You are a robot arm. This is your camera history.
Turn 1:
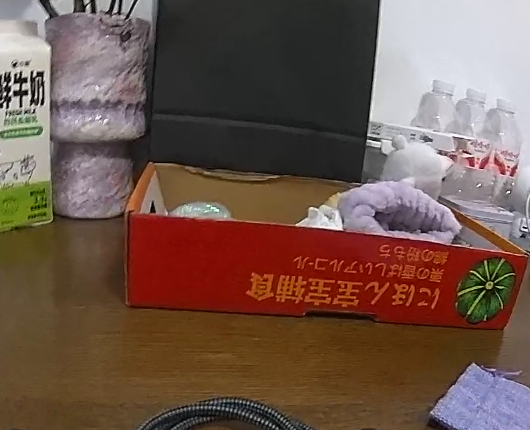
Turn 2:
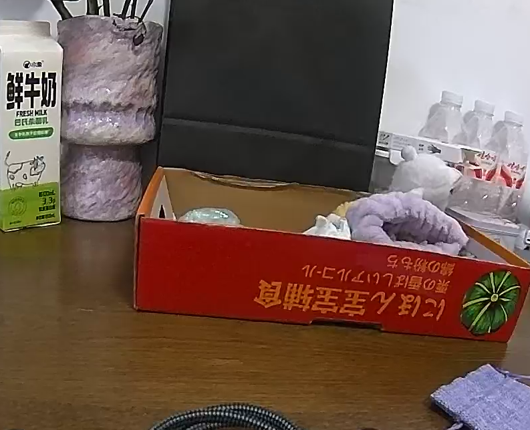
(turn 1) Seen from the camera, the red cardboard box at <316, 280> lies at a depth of 364 millimeters.
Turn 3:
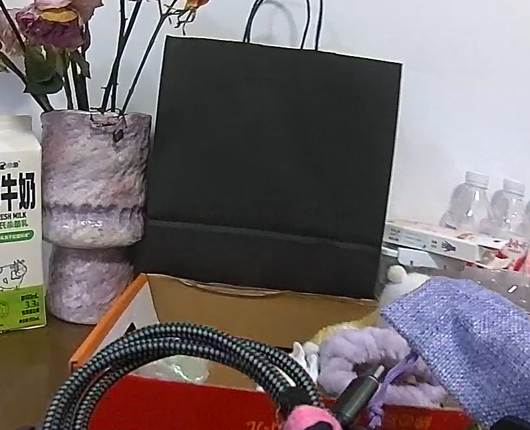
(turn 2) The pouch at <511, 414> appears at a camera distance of 279 millimeters.
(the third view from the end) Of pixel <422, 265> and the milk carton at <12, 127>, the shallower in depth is pixel <422, 265>.
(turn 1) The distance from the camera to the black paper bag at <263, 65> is 565 millimeters.
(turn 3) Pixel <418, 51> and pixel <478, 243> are 272 millimeters apart.
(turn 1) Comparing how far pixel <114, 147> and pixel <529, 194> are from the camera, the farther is pixel <529, 194>.
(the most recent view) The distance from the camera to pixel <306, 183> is 531 millimeters.
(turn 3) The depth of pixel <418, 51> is 632 millimeters.
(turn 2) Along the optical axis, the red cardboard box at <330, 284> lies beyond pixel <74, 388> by 116 millimeters.
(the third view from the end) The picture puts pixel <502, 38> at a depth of 730 millimeters.
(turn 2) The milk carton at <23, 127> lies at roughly 483 millimeters from the camera.
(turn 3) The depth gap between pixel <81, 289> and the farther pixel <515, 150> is 127 millimeters.
